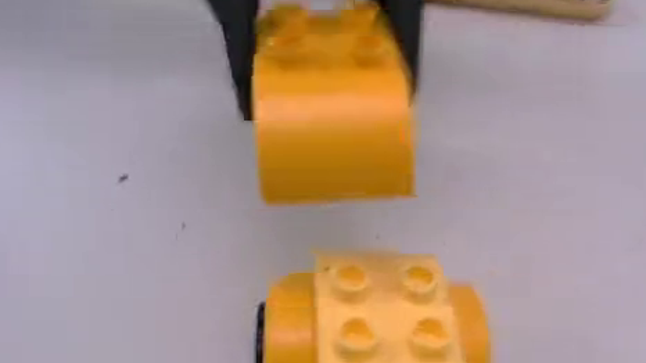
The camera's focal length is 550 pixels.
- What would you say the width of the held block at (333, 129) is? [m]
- About 0.032 m
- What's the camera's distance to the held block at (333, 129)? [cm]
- About 10.7 cm
